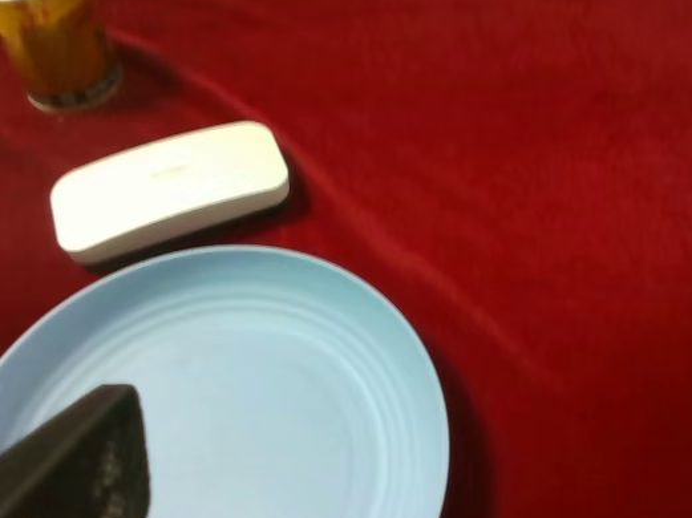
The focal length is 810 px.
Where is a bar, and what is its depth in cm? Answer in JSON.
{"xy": [169, 191], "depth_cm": 45.0}
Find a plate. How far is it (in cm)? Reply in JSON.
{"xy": [239, 401], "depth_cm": 39.9}
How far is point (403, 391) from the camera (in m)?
0.388
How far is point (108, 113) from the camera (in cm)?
53.5
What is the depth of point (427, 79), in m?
0.551
